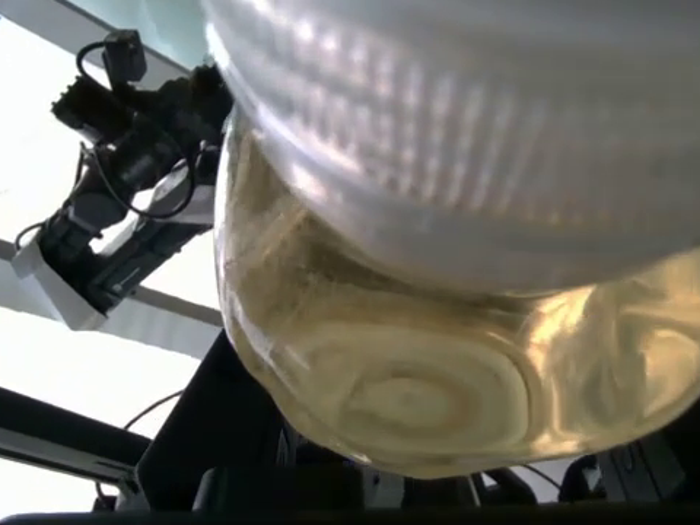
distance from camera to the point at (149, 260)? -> 69.2cm.
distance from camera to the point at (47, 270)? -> 68.0cm.
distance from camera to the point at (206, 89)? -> 56.5cm.
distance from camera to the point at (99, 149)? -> 60.3cm.
